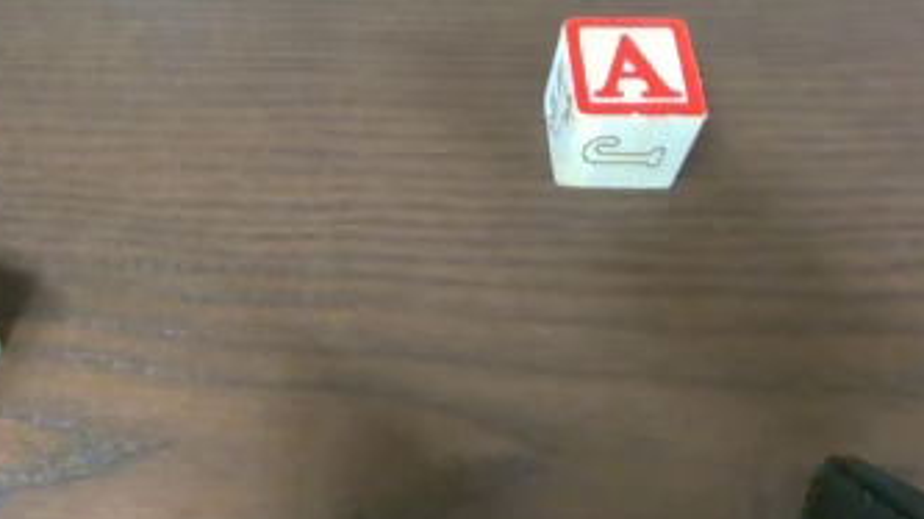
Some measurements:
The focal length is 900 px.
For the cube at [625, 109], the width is 0.038 metres.
